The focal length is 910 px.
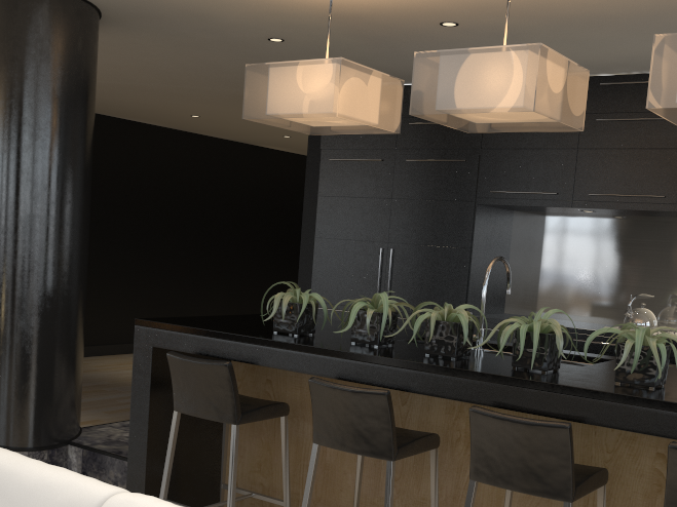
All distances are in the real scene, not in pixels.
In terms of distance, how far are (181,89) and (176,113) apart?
1657 millimetres

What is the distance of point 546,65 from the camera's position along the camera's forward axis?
11.7 ft

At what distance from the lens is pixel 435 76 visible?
12.4 feet

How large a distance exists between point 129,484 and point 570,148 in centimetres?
379

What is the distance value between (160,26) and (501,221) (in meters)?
3.00

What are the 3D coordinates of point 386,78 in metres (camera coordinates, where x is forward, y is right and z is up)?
(4.34, 0.22, 0.81)

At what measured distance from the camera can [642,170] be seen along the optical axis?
6074 mm

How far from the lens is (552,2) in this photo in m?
4.60

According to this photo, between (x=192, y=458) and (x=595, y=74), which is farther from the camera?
(x=595, y=74)

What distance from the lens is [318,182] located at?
7538mm

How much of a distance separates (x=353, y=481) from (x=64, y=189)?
7.56ft

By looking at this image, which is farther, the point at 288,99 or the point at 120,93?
the point at 120,93

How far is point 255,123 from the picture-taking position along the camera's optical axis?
1013cm

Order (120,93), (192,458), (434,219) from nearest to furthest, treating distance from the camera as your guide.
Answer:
(192,458) → (434,219) → (120,93)

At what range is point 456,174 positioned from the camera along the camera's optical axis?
682 centimetres

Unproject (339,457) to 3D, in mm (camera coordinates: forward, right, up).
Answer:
(4296, 6, -979)

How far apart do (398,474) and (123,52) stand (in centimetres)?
392

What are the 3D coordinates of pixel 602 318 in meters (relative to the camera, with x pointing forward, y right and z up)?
(6.87, 1.98, -0.49)

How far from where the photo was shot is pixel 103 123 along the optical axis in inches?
402

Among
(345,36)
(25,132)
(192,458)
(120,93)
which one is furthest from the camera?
(120,93)

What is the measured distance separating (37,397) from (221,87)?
368cm

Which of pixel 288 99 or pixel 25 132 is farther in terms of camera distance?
pixel 25 132

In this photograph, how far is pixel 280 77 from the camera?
4210 millimetres
